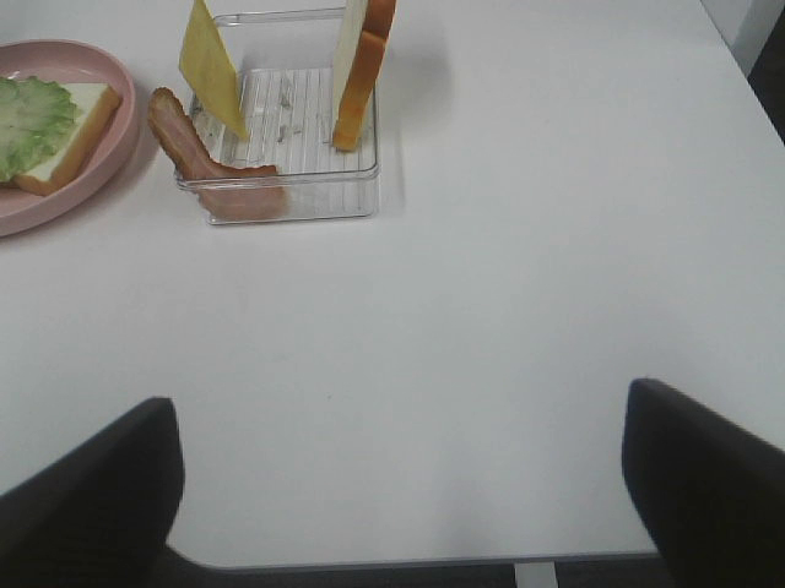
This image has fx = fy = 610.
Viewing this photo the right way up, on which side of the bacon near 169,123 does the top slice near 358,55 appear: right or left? Right
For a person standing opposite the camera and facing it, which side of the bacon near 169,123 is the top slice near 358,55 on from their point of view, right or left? Left
